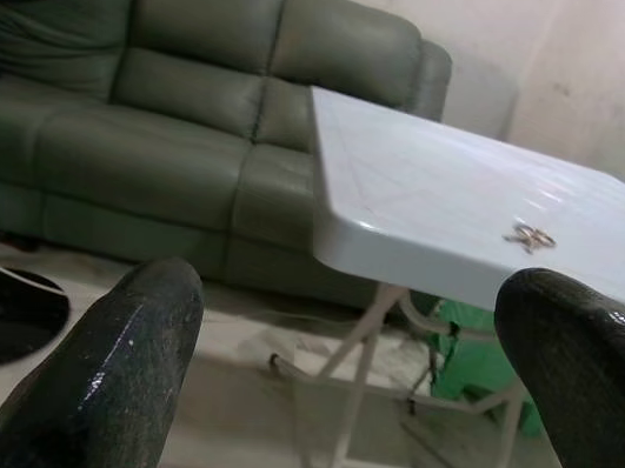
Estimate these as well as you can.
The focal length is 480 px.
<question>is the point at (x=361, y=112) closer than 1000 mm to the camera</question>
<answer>Yes</answer>
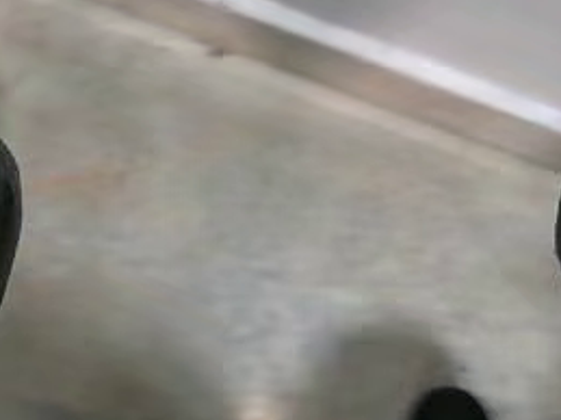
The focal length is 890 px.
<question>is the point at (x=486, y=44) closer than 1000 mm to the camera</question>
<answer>Yes</answer>
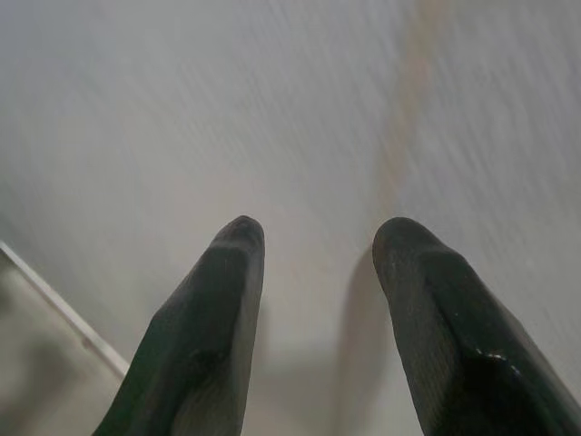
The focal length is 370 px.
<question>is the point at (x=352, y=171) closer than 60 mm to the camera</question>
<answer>No</answer>
